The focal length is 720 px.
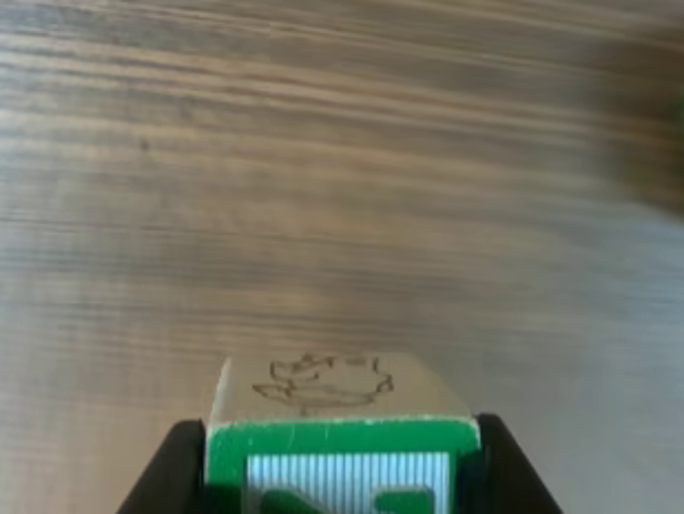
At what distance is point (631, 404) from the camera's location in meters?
0.17

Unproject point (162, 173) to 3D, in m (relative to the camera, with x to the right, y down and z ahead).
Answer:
(-0.035, -0.016, 0.140)

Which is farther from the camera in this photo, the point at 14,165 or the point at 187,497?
the point at 14,165

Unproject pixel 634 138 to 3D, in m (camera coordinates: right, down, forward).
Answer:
(0.063, -0.026, 0.153)

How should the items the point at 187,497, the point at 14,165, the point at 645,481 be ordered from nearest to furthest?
1. the point at 187,497
2. the point at 14,165
3. the point at 645,481

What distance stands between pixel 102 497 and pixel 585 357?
10.7cm

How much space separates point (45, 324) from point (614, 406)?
12.4cm

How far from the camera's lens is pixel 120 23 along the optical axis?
134 millimetres

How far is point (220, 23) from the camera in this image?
136 millimetres

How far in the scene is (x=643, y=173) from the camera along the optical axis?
0.15 metres

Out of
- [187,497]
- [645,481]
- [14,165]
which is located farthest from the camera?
[645,481]

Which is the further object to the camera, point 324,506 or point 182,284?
point 182,284

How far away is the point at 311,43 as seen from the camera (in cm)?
14.0

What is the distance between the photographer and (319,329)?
15.1cm

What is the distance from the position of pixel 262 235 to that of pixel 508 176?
0.05m

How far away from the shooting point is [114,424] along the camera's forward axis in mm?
148

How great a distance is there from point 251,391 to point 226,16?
8.2cm

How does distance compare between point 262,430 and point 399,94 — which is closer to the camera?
point 262,430

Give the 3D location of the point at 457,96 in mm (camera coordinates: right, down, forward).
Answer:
(24, -33, 146)

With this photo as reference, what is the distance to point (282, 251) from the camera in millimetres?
147

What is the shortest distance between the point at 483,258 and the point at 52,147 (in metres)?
0.09

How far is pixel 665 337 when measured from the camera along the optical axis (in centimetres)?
16.3

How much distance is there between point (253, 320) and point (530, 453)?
2.72 inches
